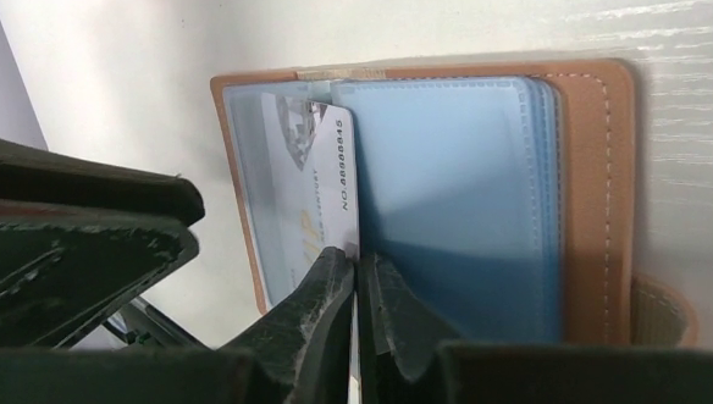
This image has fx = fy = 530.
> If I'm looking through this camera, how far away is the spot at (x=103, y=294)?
~166 mm
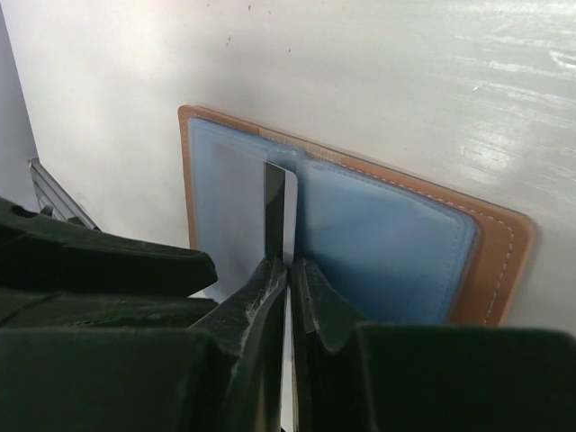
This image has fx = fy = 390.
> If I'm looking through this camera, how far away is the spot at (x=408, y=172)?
~112 mm
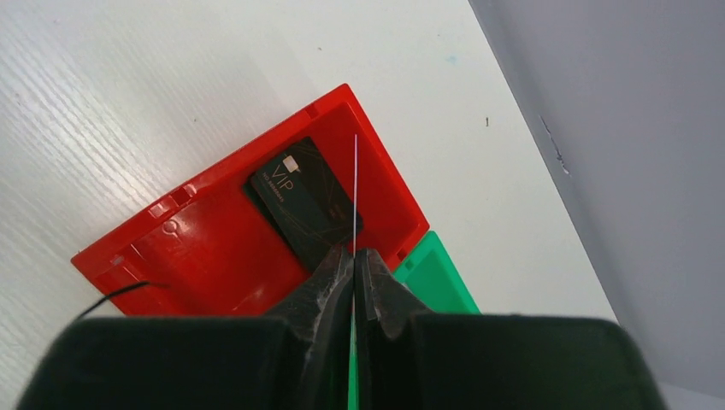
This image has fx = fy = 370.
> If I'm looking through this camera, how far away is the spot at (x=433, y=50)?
~396 mm
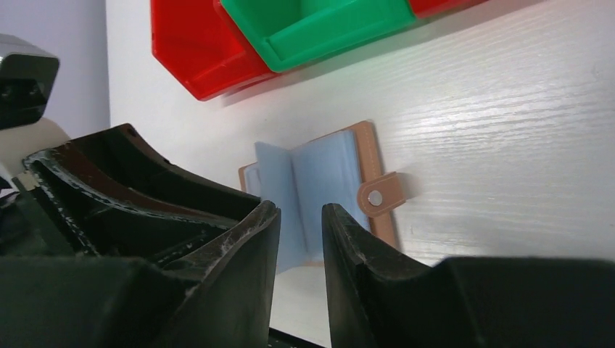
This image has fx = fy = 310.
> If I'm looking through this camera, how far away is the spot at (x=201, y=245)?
~177 mm
